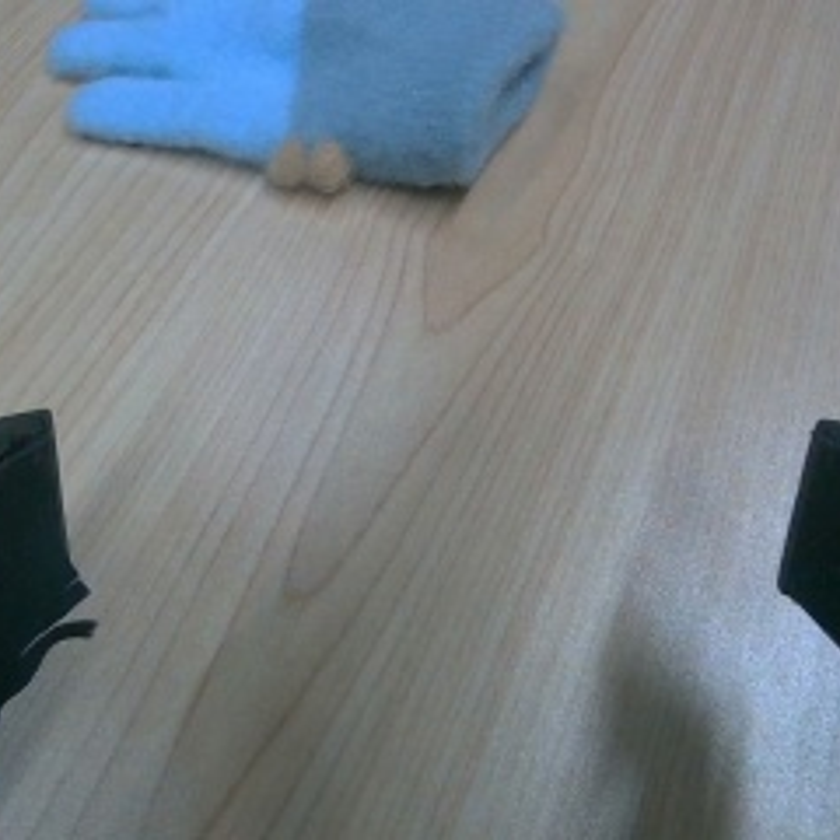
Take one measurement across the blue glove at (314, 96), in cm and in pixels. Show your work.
Real size ≈ 11.1 cm
Endpoints: (75, 96), (533, 96)
Size in the image = 533 - 75 = 458 px
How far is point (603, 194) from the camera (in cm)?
16.5
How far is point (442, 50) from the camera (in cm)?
16.2
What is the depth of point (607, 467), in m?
0.130
